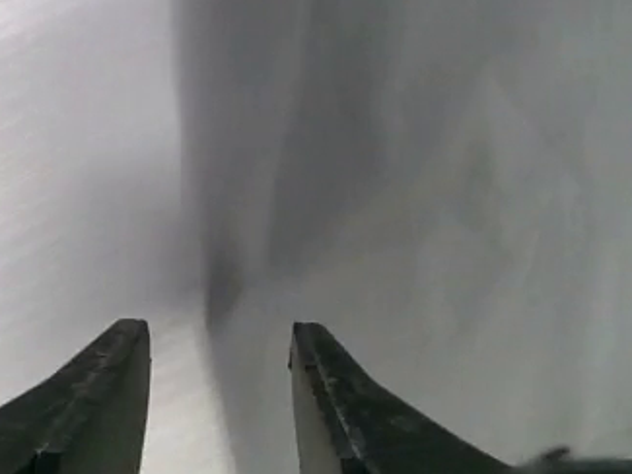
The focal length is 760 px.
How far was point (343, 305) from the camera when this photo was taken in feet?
0.588

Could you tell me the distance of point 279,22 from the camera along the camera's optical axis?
5.71 inches

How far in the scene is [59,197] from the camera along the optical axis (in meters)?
0.147

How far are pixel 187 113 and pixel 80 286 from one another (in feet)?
0.141

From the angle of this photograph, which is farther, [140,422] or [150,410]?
[150,410]

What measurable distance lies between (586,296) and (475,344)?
3.2cm

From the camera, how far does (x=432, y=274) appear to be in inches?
7.24

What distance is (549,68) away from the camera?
0.559 feet

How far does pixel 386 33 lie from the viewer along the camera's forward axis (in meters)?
0.154

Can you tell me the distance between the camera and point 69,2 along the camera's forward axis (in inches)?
5.23

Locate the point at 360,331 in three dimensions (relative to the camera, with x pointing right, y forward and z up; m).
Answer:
(0.010, 0.184, -0.023)

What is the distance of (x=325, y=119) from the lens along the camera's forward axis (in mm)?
158

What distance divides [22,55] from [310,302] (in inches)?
3.23

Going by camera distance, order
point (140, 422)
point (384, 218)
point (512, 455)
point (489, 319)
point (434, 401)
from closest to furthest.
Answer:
point (512, 455) < point (434, 401) < point (140, 422) < point (384, 218) < point (489, 319)

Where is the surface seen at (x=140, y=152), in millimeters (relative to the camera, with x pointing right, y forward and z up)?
(-35, 148, 17)

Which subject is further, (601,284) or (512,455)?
(601,284)

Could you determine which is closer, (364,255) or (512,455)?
(512,455)

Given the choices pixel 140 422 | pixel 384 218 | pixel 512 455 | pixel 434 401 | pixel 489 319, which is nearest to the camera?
pixel 512 455

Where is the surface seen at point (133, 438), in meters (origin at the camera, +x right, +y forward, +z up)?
(-0.035, 0.141, -0.038)

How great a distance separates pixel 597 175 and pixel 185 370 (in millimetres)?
108

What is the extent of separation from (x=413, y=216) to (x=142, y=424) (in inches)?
2.95

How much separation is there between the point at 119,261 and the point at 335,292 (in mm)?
50

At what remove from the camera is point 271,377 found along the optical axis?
182 mm
